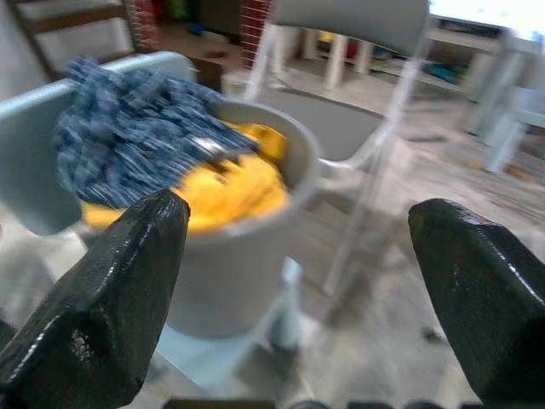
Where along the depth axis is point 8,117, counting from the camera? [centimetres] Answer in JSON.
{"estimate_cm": 43.2}
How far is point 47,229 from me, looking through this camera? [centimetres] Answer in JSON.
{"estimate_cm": 49.6}
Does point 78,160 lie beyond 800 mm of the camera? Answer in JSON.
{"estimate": false}
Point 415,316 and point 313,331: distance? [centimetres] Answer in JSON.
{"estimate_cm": 29.2}
